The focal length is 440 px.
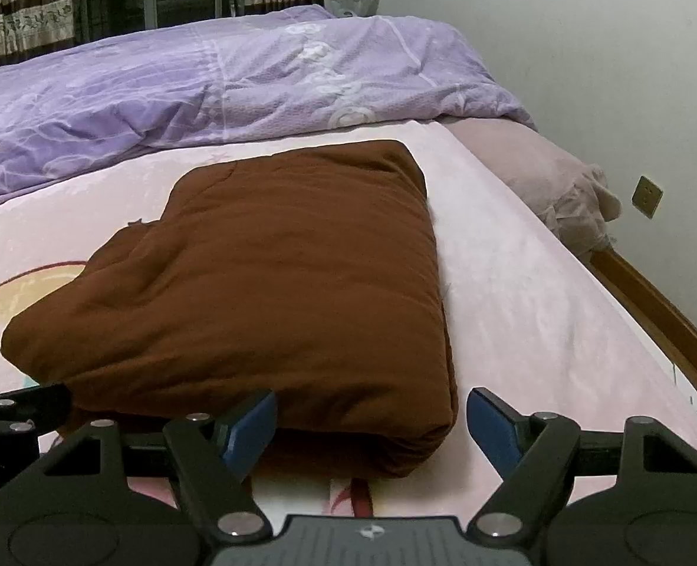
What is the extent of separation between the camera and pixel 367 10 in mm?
2032

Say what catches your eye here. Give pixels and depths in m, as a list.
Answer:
- pinkish pillow (546, 181): 0.578 m

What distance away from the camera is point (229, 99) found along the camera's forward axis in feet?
1.940

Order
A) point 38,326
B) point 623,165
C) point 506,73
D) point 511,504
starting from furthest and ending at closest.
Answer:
point 506,73, point 623,165, point 38,326, point 511,504

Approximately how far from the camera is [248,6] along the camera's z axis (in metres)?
1.996

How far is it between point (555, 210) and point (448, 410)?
18.33 inches

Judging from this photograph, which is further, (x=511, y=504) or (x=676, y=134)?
(x=676, y=134)

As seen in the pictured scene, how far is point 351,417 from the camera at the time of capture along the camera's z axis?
0.209m

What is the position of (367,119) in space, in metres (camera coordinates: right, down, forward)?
(0.026, -0.245, 0.632)

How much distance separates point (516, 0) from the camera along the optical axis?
1162mm

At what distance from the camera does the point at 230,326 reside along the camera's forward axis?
21.9 centimetres

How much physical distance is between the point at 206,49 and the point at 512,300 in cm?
72.4

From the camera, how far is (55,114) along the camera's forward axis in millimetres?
582

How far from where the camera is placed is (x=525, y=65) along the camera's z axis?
1236 millimetres

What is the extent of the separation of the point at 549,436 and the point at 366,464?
0.181 m

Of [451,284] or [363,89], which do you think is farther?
[363,89]

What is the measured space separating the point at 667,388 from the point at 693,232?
2.624 ft

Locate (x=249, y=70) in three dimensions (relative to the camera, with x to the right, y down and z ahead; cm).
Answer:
(-17.5, -36.8, 69.1)
